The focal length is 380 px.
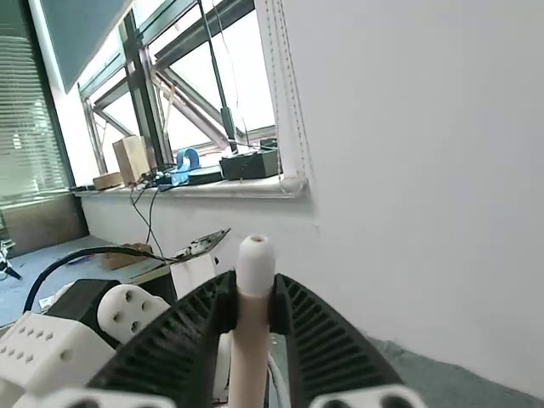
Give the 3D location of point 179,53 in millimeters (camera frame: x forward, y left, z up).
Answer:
(1421, 373, 560)

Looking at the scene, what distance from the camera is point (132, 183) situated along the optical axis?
4.808ft

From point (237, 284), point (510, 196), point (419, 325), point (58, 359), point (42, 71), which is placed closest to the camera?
point (237, 284)

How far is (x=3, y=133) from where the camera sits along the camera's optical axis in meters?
2.079

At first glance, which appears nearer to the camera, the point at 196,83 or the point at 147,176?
the point at 147,176

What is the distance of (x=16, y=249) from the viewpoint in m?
2.098

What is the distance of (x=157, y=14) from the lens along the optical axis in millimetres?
1370

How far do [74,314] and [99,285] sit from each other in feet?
0.059

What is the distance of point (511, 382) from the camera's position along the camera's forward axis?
1.545 ft

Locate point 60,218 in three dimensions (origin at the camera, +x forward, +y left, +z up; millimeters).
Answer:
(2223, 1270, -77)

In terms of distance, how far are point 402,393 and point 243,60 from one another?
3.748ft

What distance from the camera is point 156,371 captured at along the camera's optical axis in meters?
0.082

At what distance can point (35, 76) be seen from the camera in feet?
7.125

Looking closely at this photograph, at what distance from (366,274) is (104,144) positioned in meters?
1.984

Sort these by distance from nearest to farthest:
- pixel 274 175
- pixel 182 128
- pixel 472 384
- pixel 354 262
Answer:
pixel 472 384
pixel 354 262
pixel 274 175
pixel 182 128

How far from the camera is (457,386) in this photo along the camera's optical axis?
19.10 inches

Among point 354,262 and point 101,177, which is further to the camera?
point 101,177

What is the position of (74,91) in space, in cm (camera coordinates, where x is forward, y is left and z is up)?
(218.2, 117.0, 64.3)

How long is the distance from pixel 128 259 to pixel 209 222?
565 mm

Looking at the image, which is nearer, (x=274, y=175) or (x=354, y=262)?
(x=354, y=262)

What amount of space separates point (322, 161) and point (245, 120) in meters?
0.600

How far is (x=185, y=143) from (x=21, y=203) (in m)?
1.132

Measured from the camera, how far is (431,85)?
0.470 meters
